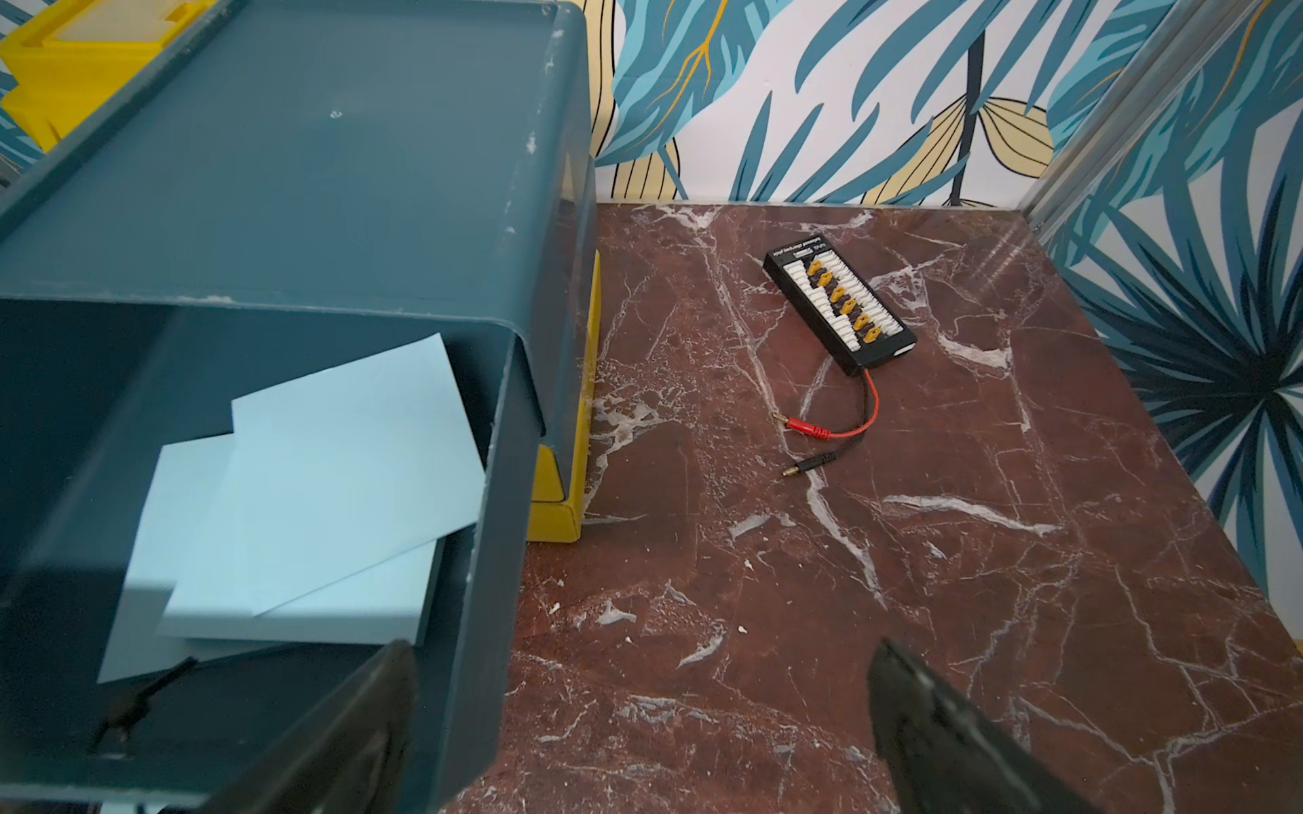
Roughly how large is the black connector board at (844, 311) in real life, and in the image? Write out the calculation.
Physical size ≈ 14.2 cm
Opposite edges: (791, 244), (885, 361)
Size in pixels = √((885 − 791)² + (361 − 244)²) = 150 px
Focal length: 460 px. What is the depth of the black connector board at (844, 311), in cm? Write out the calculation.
Distance from the camera = focal length × physical size ÷ size in pixels = 460 × 14.2 ÷ 150 = 43.5 cm
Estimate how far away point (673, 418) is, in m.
0.381
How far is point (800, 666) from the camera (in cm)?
29.3
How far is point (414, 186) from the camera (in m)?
0.168
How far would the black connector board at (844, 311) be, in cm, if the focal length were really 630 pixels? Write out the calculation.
Distance from the camera = focal length × physical size ÷ size in pixels = 630 × 14.2 ÷ 150 = 59.6 cm
